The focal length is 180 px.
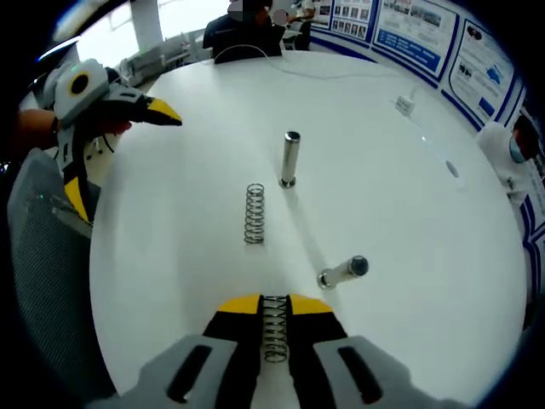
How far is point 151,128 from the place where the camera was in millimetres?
232

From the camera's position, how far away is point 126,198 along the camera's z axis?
16.5 centimetres

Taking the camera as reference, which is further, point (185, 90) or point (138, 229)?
point (185, 90)

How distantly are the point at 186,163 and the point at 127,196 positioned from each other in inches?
3.55

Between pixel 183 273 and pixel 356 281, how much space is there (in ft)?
0.478

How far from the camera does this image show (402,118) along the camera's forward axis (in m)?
0.271

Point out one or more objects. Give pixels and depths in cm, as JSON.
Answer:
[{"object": "white table", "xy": [409, 214], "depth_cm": 16.3}, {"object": "loose spring", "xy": [253, 214], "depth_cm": 15.9}]

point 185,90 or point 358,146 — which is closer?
point 358,146

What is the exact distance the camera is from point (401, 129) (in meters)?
0.248

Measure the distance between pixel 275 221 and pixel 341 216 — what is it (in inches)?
2.42

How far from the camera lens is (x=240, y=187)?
0.173 m

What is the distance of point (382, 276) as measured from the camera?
0.132 meters

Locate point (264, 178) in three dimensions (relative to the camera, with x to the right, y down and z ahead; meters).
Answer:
(-0.011, -0.032, 0.178)

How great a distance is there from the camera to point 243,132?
0.214 metres

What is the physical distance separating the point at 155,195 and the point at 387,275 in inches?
9.86

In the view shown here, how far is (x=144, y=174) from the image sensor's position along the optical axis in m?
0.182

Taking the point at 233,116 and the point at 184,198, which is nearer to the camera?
the point at 184,198

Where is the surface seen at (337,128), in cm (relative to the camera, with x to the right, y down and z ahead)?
(8.8, -11.8, 22.6)
